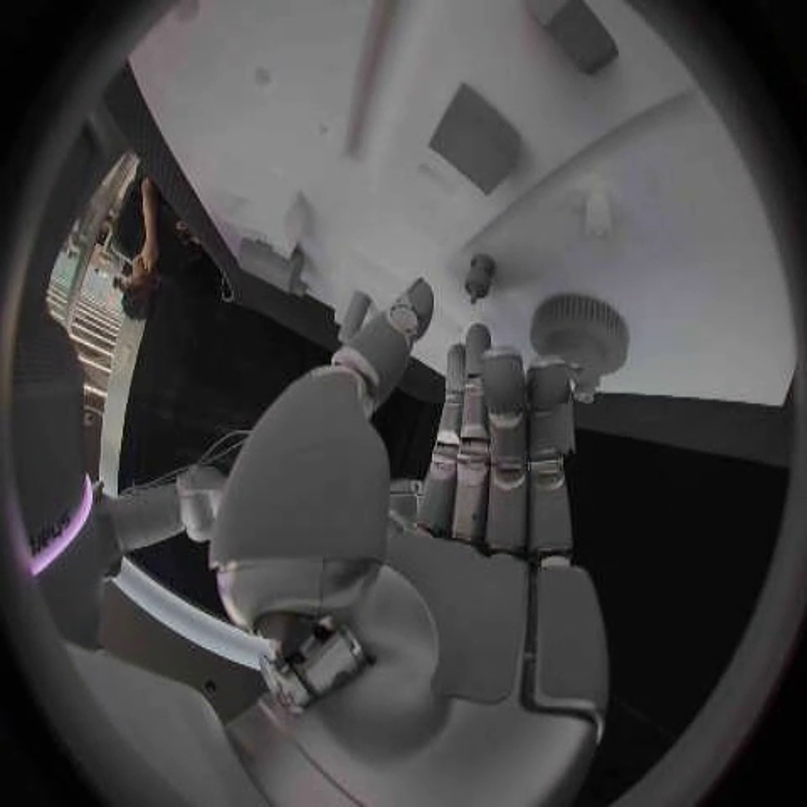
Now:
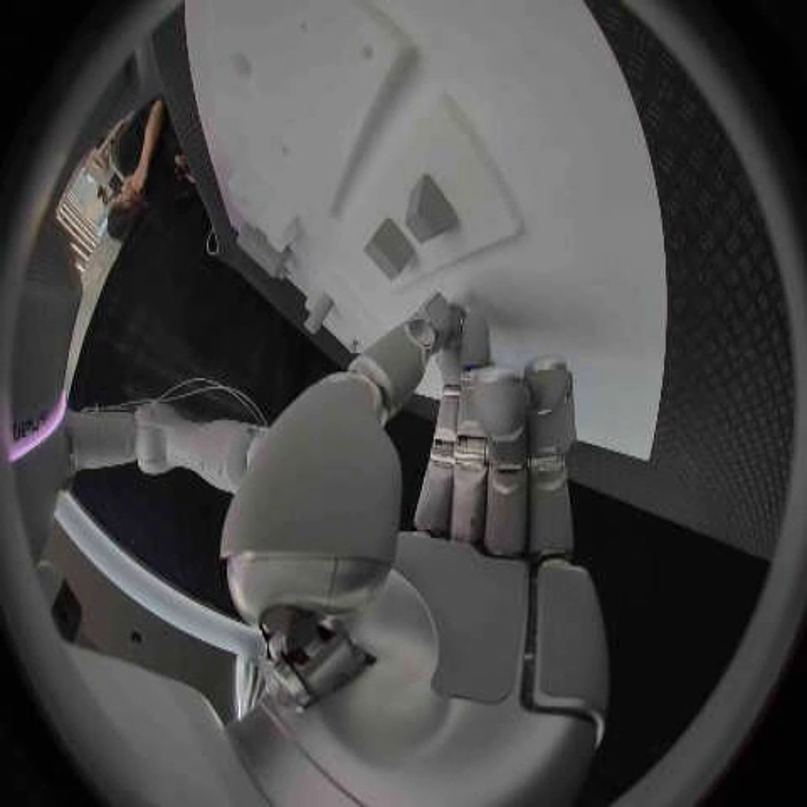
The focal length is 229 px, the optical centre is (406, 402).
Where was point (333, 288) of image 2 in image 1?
[367, 281]
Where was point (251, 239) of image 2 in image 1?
[253, 256]
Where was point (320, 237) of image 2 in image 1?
[337, 210]
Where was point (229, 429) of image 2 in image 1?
hidden
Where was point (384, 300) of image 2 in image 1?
[444, 271]
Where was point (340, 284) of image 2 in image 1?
[376, 271]
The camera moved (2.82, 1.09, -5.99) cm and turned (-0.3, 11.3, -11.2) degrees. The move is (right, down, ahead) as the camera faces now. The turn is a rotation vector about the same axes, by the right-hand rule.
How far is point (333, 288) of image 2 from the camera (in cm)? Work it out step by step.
In image 1: (367, 281)
Lens distortion: too large to triangulate
Depth ≈ 20.9 cm
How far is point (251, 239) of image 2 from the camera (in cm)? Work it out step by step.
In image 1: (253, 256)
Lens distortion: too large to triangulate
Depth ≈ 19.2 cm
